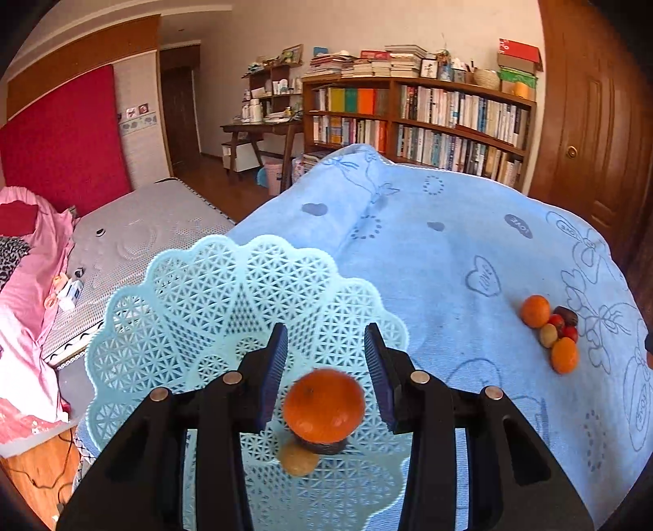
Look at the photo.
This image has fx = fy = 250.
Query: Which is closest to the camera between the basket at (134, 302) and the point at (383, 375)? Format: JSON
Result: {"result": "point at (383, 375)"}
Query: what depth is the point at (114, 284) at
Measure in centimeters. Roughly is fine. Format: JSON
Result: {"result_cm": 77}
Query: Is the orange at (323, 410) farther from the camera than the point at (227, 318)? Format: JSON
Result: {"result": false}
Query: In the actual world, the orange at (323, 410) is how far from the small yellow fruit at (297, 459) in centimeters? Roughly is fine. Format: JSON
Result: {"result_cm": 8}
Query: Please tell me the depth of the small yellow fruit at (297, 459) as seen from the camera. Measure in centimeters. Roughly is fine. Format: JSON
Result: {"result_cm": 12}
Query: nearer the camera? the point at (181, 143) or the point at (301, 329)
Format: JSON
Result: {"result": "point at (301, 329)"}
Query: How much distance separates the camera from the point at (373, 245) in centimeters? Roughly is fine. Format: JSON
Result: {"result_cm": 33}
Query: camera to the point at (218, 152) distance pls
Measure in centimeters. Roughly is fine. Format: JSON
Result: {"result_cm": 387}
